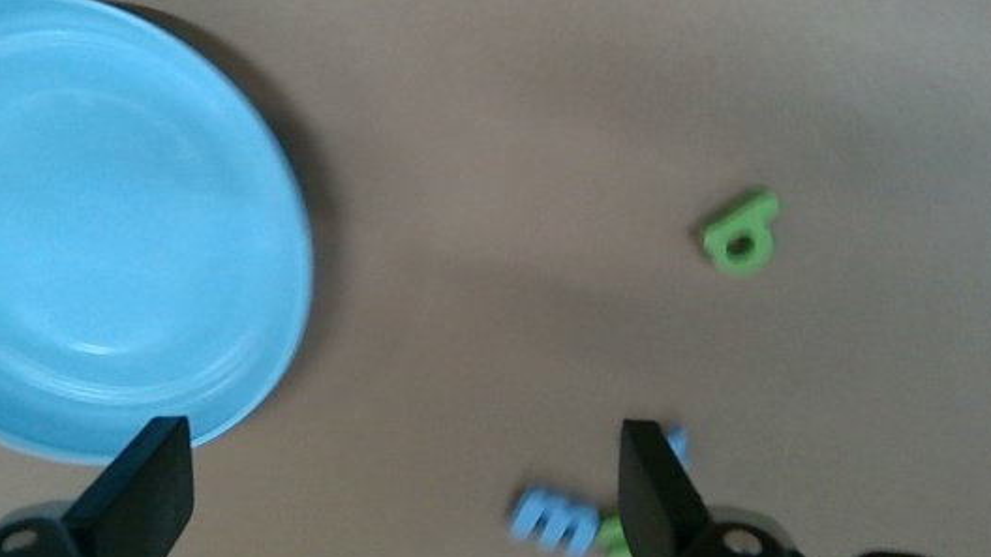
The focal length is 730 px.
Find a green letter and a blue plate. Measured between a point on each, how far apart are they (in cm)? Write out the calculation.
Green letter: pixel (742, 231), depth ~ 28.5 cm
Blue plate: pixel (51, 216), depth ~ 30.3 cm
Difference across the image ~ 28.2 cm
Depth difference = 30.3 - 28.5 = 1.8 cm
Straight-line distance = sqrt(difference across the image**2 + depth difference**2) = sqrt(28.2**2 + 1.8**2) = 28.3 cm
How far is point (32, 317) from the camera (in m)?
0.318
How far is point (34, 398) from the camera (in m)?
0.321
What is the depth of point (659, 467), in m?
0.128
